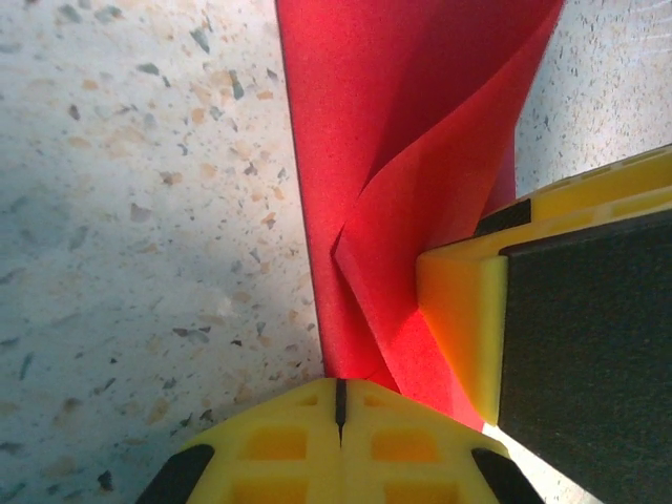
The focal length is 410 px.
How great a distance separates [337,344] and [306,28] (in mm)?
66

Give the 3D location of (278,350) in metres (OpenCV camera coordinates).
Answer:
(-0.012, 0.020, 0.084)

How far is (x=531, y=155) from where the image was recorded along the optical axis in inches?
5.96

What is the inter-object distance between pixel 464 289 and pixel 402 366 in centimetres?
3.8

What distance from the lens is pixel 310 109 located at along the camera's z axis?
0.081 meters

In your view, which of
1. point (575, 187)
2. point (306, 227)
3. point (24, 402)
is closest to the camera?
point (24, 402)

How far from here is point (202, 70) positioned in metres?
0.067

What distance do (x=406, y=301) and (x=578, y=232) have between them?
48mm

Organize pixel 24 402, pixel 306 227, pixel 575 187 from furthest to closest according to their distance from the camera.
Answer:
pixel 575 187, pixel 306 227, pixel 24 402

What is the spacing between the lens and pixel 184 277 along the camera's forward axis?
6.9 centimetres

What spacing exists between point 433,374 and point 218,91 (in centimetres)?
9.3

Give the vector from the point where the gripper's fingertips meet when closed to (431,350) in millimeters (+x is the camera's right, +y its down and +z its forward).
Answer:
(26, -6, 23)

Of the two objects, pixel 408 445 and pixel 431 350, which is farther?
pixel 431 350

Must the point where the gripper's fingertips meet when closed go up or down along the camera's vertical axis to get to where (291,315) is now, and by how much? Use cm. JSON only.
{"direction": "up", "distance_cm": 2.1}

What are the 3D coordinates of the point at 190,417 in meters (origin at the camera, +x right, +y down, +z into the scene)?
(-0.026, 0.030, 0.073)

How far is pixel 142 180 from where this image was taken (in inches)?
2.47

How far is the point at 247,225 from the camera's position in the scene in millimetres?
76

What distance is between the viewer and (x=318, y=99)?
81 millimetres

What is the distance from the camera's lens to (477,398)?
0.080 metres

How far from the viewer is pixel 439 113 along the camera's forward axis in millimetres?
105

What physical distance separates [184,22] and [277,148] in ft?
0.083

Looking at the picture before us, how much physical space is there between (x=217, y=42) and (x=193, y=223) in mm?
30

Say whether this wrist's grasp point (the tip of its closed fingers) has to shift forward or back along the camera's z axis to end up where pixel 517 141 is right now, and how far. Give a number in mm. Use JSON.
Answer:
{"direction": "forward", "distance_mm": 50}

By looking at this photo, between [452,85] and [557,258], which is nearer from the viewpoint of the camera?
[557,258]

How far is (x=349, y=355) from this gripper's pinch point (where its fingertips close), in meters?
0.010

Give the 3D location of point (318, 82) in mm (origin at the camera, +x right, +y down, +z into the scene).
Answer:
(-3, -33, 81)
